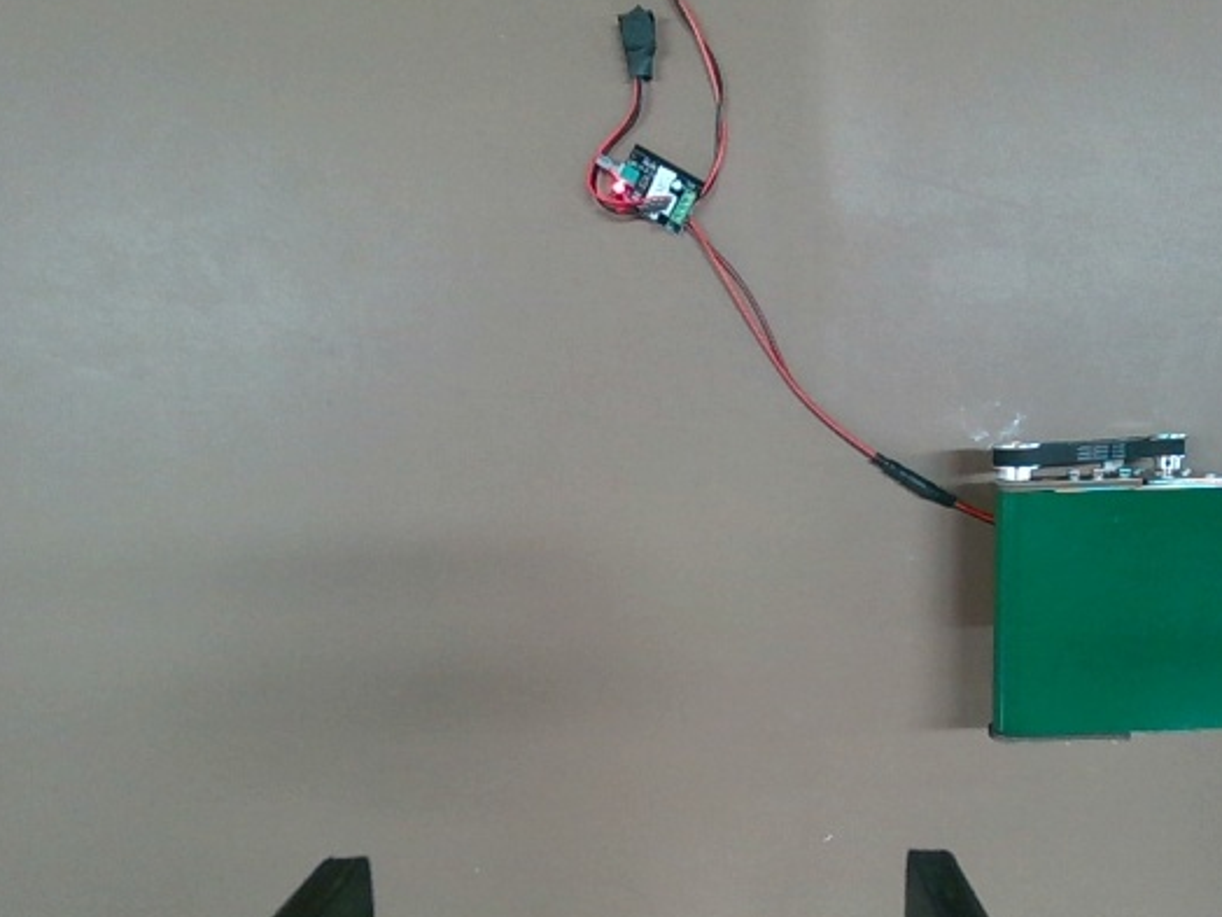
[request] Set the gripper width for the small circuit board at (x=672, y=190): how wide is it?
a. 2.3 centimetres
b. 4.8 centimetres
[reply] b
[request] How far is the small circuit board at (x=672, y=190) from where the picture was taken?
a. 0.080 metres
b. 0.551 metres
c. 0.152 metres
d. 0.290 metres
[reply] b
